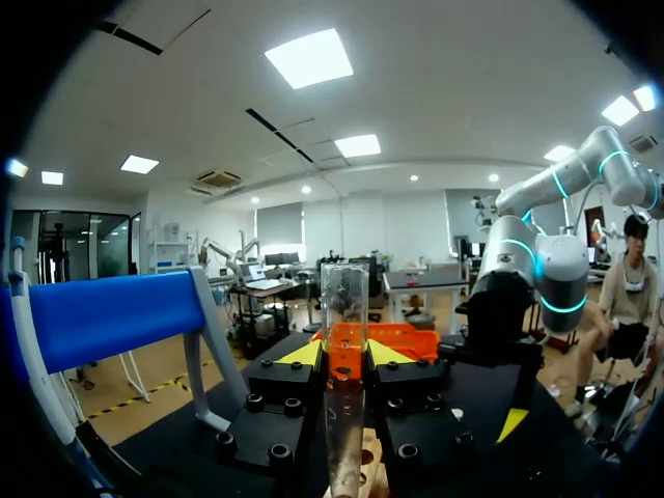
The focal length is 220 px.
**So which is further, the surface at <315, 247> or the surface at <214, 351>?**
the surface at <315, 247>

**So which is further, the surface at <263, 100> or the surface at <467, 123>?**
the surface at <467, 123>

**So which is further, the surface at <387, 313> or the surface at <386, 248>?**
the surface at <386, 248>

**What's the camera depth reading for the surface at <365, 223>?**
5.27 meters

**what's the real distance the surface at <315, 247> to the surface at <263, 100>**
4.12 meters

